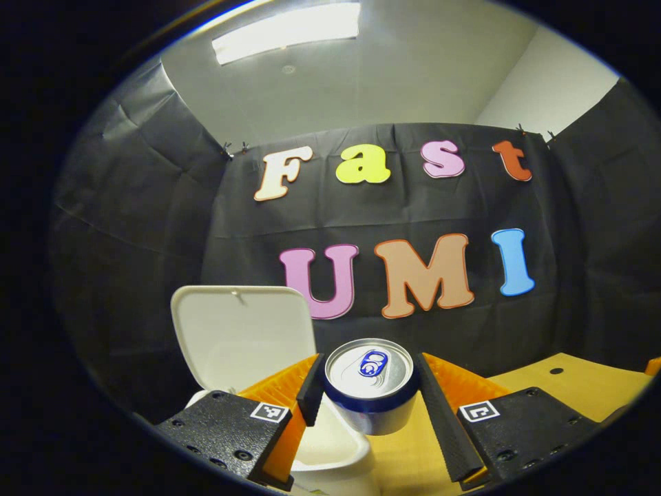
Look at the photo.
- am i right that the spot at [533, 180] is further from camera than the spot at [211, 338]
- yes
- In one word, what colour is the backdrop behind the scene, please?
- Black
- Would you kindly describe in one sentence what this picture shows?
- A gripper with black and orange fingers holds a silver and blue drink can near an open white bin, in front of a dark backdrop with colourful letters spelling "Fast UMI".
- What's the range from the camera to the spot at [315, 396]? Tell me briefly.
- Estimated at 3.8in.
- Depth of the pop can at pixel [369, 382] from the viewer? Tell me briefly.
- Roughly 4.0in from the viewpoint.
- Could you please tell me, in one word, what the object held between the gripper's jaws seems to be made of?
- Metal
